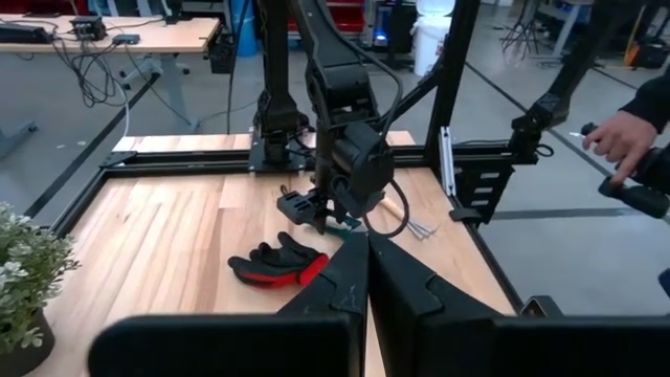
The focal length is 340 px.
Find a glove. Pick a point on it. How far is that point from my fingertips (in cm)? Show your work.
Where the fingertips would meet: pixel (369, 251), depth ≈ 11.0 cm
Glove: pixel (289, 265), depth ≈ 49.9 cm
Forward = object depth − fingertip depth = 49.9 − 11.0 = 38.9 cm
Right of the fingertips ≈ -8.1 cm
Down from the fingertips ≈ 8.9 cm
Distance = √(forward² + right² + down²) = √(38.9² + (-8.1)² + 8.9²) = 40.7 cm
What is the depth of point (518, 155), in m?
0.847
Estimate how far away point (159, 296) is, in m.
0.501
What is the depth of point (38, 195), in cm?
200.8
